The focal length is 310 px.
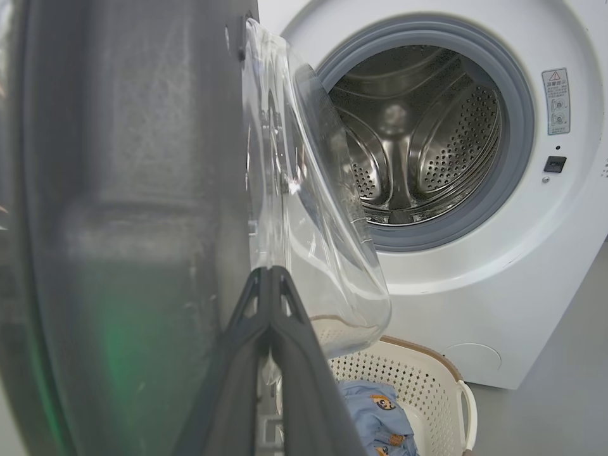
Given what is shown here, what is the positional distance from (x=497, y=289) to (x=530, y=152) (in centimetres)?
21.3

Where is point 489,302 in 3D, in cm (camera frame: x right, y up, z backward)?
(29.5, -11.9, -52.1)

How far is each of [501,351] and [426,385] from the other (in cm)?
14.2

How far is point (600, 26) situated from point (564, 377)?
0.65 m

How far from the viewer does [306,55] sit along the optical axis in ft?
1.33

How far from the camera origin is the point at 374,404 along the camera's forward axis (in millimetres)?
498

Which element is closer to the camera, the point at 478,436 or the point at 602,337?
the point at 478,436

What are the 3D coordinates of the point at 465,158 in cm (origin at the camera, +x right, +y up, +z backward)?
(35.7, 15.6, -71.8)

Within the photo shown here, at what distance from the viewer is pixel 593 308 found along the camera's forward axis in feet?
2.78

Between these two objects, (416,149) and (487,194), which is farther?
(416,149)

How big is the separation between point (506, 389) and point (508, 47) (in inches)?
22.92

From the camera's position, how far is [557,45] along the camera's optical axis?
357 mm

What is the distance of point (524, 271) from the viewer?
19.04 inches

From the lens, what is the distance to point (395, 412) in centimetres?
49.7

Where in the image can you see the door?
(126, 190)

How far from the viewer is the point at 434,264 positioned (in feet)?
1.74

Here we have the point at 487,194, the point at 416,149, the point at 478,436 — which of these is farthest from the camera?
the point at 416,149

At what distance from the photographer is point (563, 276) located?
47.4 centimetres
